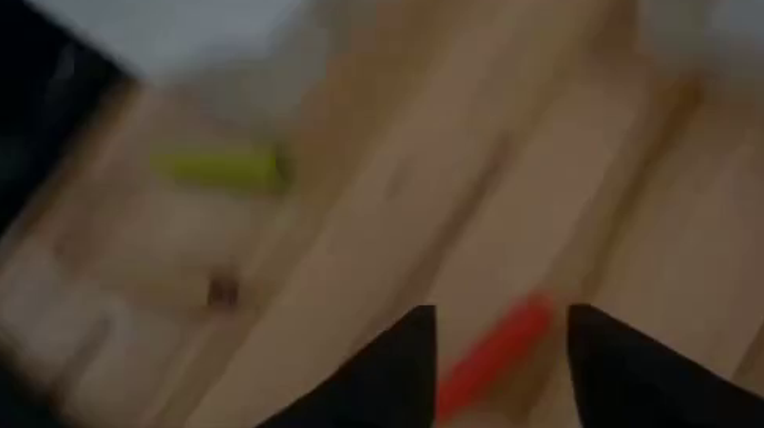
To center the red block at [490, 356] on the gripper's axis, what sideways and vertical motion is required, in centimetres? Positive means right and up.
(1, -8)
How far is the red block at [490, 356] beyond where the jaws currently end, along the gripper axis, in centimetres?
12
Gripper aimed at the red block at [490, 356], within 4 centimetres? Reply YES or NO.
NO
